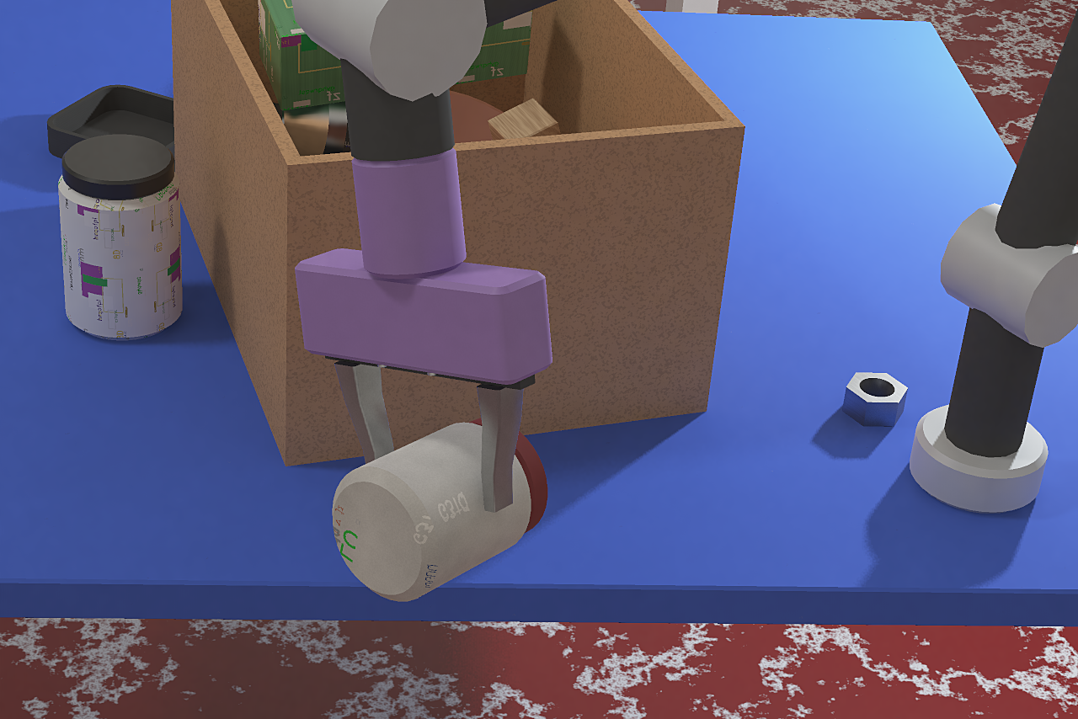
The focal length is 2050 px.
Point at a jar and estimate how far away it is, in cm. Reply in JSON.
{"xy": [120, 237], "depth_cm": 141.0}
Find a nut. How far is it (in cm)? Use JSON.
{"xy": [874, 399], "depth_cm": 142.6}
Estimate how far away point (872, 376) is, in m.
1.45
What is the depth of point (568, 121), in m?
1.61
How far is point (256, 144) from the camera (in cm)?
131.3
